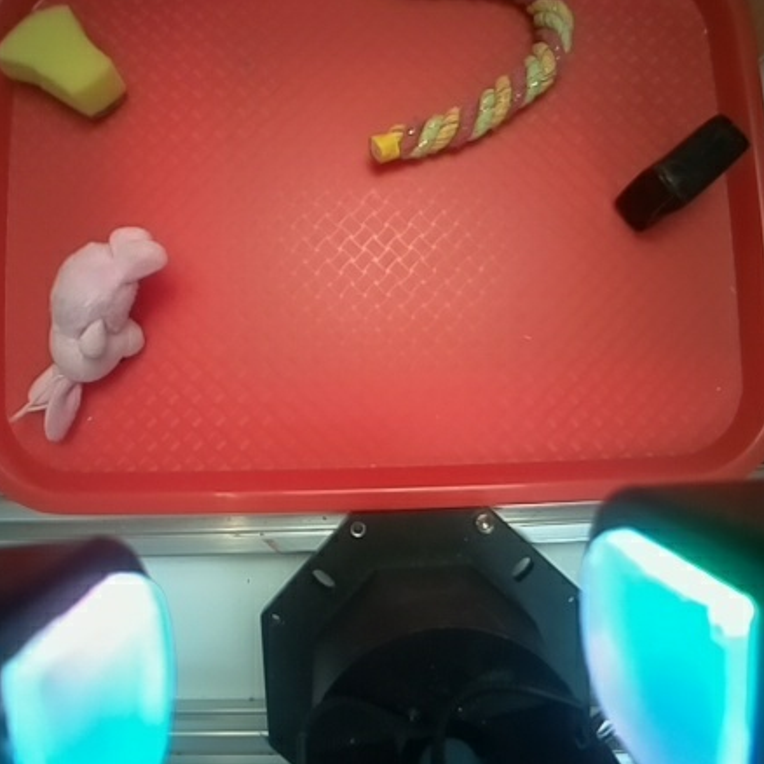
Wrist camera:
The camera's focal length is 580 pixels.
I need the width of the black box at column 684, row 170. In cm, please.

2.4 cm.

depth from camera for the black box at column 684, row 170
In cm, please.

25.3 cm.

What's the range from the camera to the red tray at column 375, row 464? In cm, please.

27.7 cm.

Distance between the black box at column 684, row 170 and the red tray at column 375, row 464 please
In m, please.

0.196 m.

